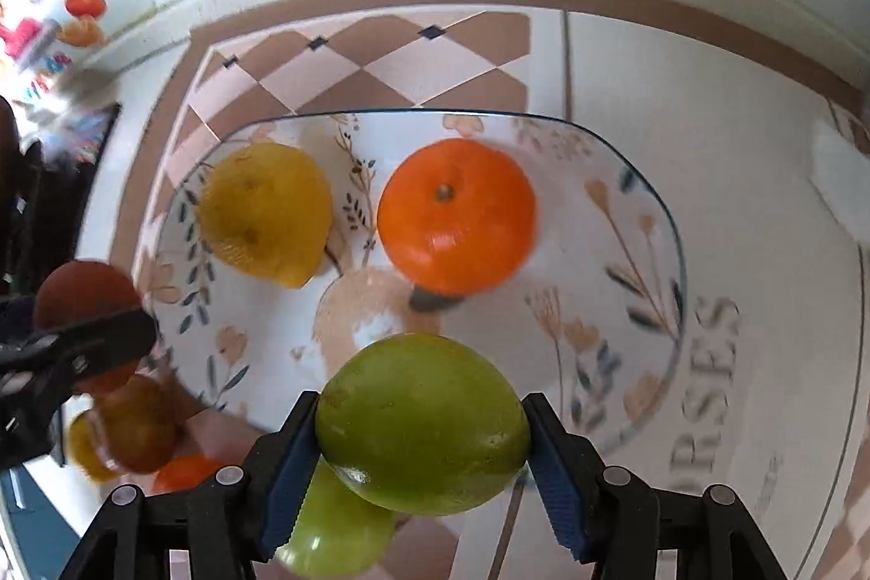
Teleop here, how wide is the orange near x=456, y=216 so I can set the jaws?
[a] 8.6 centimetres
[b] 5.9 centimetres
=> [b]
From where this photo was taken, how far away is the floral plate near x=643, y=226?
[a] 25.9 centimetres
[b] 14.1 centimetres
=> [b]
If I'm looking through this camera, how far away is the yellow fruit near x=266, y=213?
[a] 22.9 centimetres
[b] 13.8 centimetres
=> [b]
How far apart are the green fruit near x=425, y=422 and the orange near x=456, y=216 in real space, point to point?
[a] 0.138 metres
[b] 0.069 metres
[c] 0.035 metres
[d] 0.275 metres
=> [b]
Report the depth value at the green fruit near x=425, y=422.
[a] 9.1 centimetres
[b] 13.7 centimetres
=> [a]
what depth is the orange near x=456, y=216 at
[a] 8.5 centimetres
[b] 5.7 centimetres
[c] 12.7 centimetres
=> [c]
